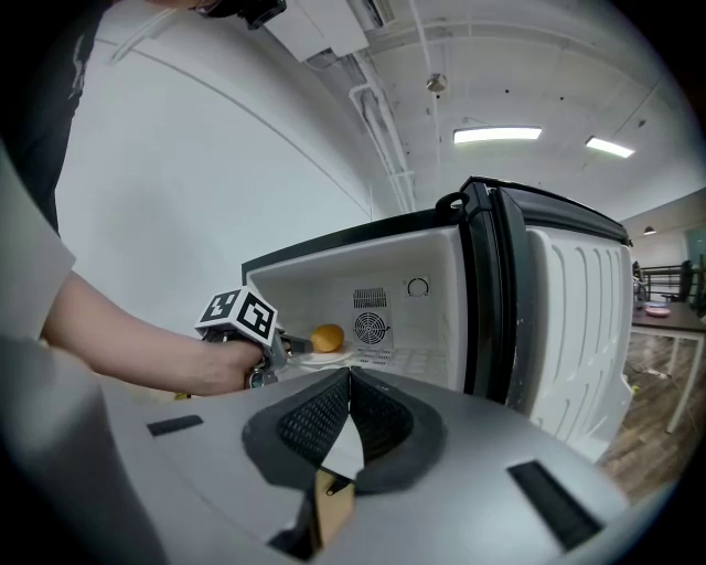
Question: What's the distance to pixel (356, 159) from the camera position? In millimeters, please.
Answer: Maybe 1855 mm.

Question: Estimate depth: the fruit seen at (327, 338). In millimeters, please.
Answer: The depth is 337 mm.

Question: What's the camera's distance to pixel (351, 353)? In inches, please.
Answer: It's about 14.0 in away.

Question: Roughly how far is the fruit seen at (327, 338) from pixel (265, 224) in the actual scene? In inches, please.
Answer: My estimate is 23.8 in.

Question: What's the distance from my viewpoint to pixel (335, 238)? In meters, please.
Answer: 0.200 m or so.

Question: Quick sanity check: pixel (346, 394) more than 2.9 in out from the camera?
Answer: Yes

